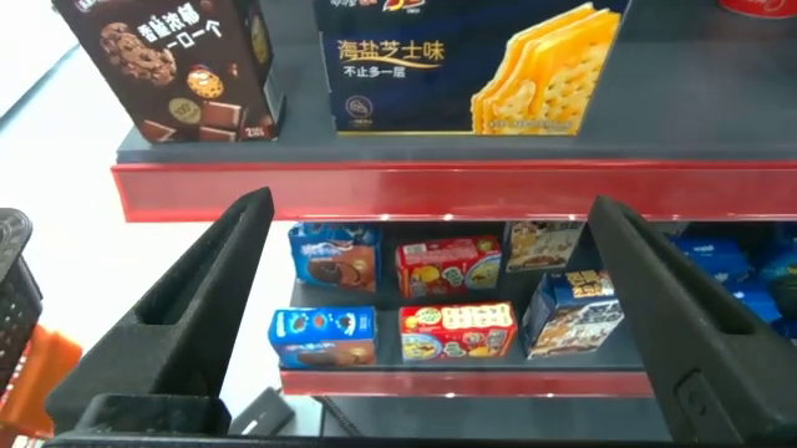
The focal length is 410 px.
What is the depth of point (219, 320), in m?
0.09
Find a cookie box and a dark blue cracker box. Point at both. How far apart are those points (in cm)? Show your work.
Cookie box: at (319, 336), depth ≈ 49.4 cm
Dark blue cracker box: at (574, 312), depth ≈ 46.1 cm
Difference in the image plane ≈ 29.7 cm
Depth difference = 49.4 − 46.1 = 3.3 cm
Distance = √(difference in the image plane² + depth difference²) = √(29.7² + 3.3²) = 29.9 cm
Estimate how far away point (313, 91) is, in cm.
28.7
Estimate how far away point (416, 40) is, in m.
0.21
